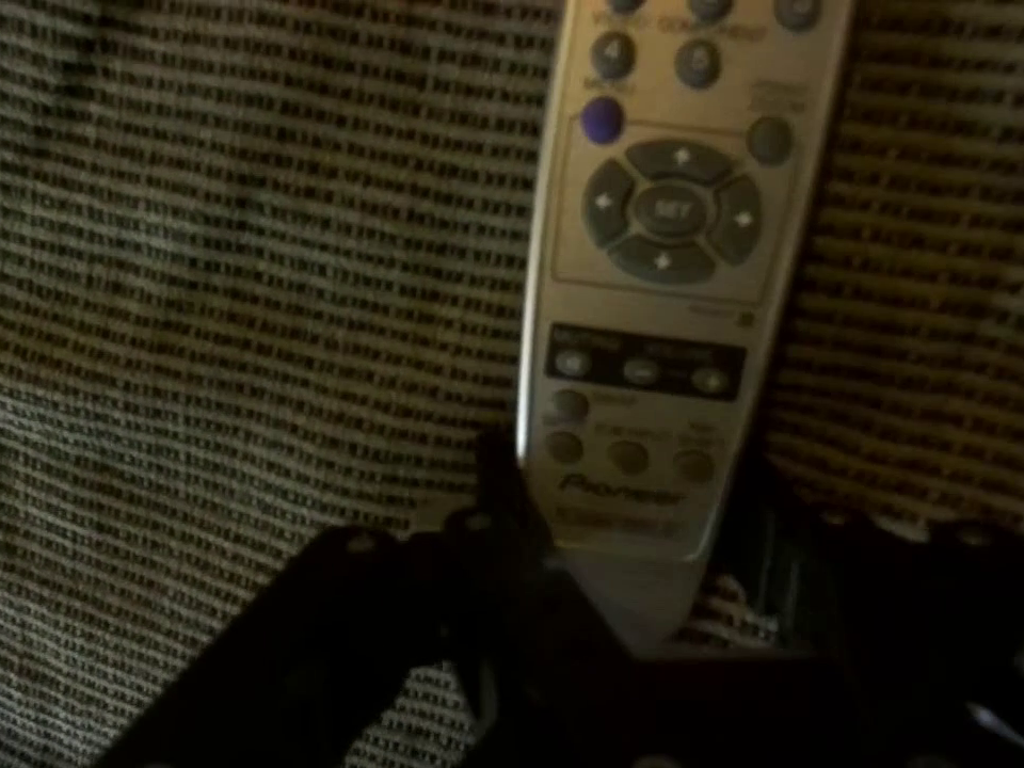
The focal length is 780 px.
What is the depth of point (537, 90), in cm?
14.3
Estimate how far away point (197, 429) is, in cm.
18.3
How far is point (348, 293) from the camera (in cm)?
16.5
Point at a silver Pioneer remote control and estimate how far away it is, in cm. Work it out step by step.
Pixel: (693, 97)
Opposite edges: (528, 283), (775, 331)
Size in pixels = √((775 − 528)² + (331 − 283)²) = 252 px
True size ≈ 4.0 cm
Depth = focal length × true size ÷ size in pixels = 780 × 4.0 ÷ 252 = 12.4 cm
